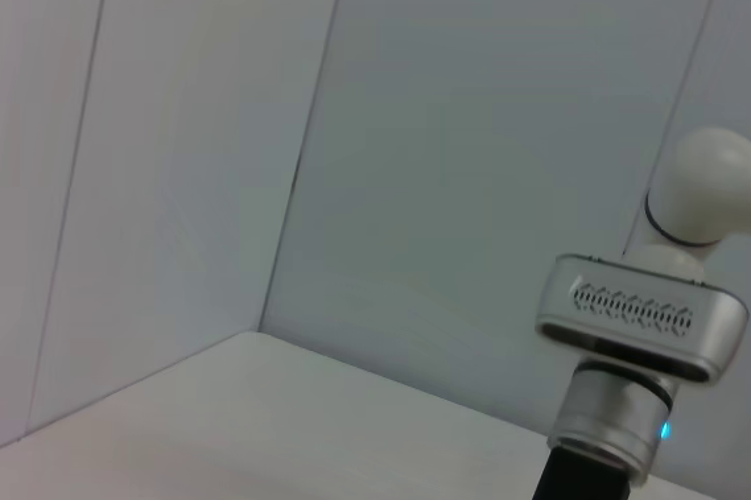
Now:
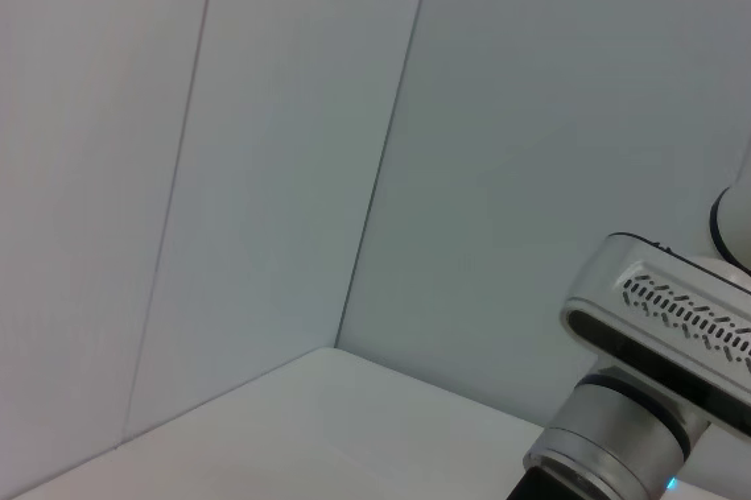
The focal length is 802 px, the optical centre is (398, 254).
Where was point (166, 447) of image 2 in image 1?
[76, 438]
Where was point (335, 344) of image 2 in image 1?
[259, 328]
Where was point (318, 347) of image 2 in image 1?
[240, 331]
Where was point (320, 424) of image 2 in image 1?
[241, 410]
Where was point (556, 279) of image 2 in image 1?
[482, 260]
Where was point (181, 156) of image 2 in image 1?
[86, 131]
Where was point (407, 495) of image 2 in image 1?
[330, 480]
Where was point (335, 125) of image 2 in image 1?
[256, 103]
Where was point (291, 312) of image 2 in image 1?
[211, 295]
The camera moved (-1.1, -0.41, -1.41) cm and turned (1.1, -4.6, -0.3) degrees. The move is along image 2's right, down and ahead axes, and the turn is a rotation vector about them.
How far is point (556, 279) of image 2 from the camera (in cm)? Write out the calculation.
In image 1: (482, 260)
Lens distortion: small
Without the rotation = (482, 260) rotated by (-1.1, 4.6, 0.3) degrees = (548, 276)
Parallax in x = 548 − 556 = -8 px, too small to triangulate
Estimated depth ≈ 94.0 cm
